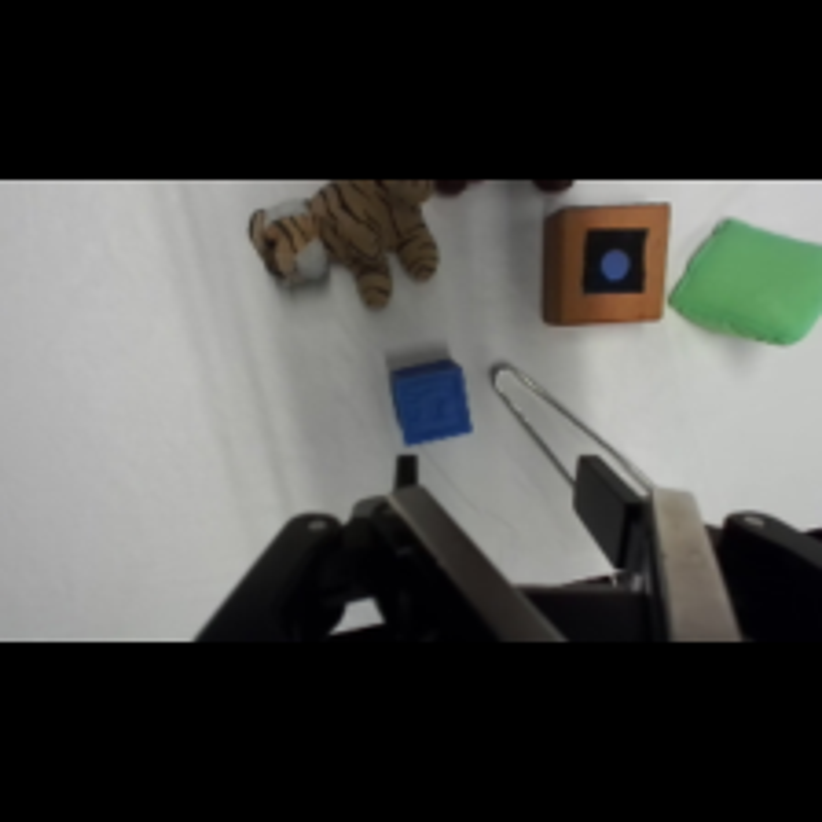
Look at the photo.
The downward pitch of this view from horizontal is 77°.
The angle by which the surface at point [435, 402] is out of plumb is 88°.
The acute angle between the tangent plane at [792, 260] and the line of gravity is 54°.
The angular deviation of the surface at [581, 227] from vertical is 88°.
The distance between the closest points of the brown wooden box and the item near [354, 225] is 0.087 m.
